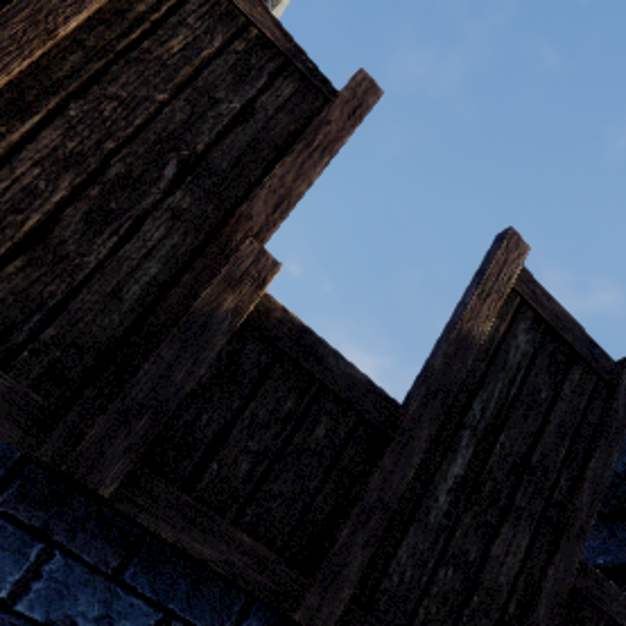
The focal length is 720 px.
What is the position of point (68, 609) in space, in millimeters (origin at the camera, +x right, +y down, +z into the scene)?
(-814, 1021, 2512)

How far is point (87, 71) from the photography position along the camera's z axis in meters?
2.98

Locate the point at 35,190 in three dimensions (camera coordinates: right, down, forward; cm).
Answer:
(-88, -36, 273)

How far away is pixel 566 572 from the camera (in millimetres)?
3125

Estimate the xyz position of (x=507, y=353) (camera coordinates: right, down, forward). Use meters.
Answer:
(0.96, 0.20, 3.46)

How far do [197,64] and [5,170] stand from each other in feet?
2.95

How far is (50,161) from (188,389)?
34.9 inches

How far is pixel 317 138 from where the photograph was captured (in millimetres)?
3297

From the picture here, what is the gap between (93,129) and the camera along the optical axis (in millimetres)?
2907

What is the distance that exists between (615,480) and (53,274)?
10.3m

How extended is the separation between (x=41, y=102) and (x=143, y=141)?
330 millimetres

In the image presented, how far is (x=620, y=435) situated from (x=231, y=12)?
266cm

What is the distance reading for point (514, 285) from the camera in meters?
3.60

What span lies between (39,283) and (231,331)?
0.62 m

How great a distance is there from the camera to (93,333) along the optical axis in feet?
8.67

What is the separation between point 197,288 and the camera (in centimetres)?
282

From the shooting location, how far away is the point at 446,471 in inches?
121

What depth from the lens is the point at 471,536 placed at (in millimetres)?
3018
